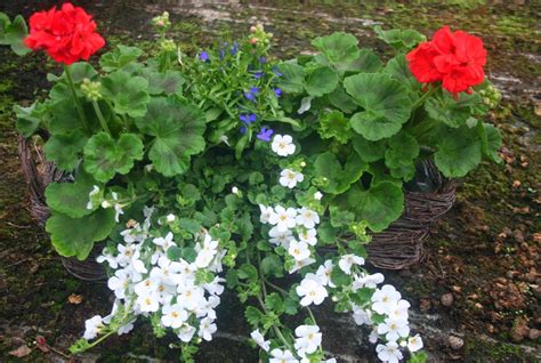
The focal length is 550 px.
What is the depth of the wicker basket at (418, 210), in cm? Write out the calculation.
Opposite edges: (436, 167), (373, 266)
Real size ~ 13.5 cm
Size in pixels = sqrt((436 - 373)**2 + (266 - 167)**2) = 117 px
Distance = focal length * real size / size in pixels = 550 * 13.5 / 117 = 63.5 cm
